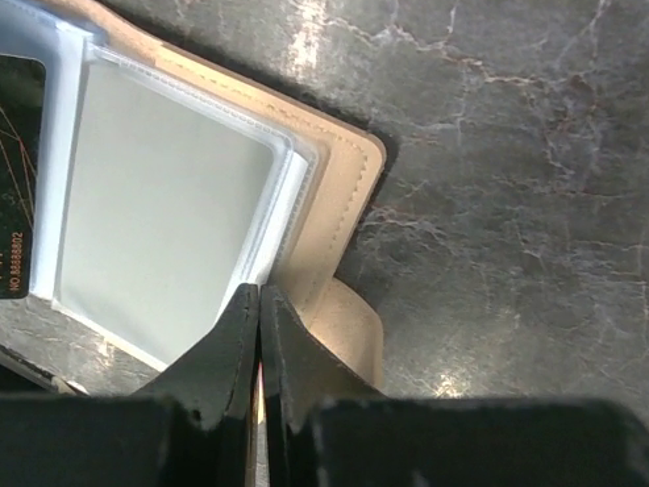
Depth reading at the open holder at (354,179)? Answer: 13.1 centimetres
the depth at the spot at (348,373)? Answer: 8.8 centimetres
